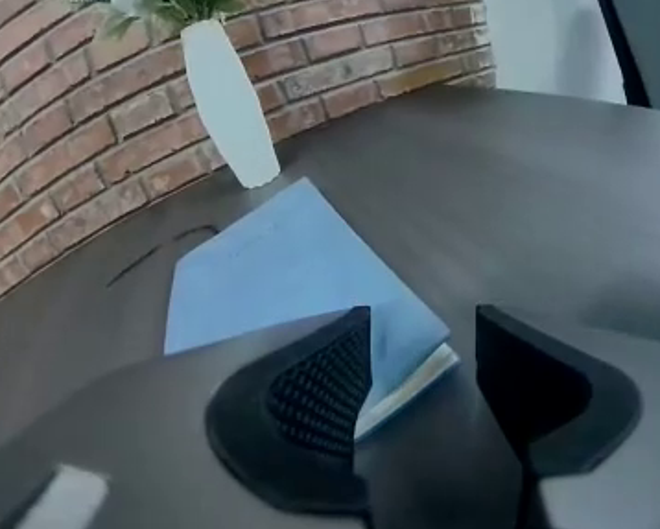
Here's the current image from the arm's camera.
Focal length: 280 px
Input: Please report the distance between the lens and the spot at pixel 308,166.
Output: Roughly 358 millimeters.
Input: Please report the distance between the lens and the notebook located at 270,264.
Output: Roughly 213 millimeters.
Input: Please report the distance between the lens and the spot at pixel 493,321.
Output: Roughly 79 millimeters.
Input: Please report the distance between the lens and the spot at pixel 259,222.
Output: Roughly 260 millimeters.
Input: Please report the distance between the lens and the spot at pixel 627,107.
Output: Roughly 170 millimeters.
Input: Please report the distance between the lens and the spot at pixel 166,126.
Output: Roughly 442 millimeters.
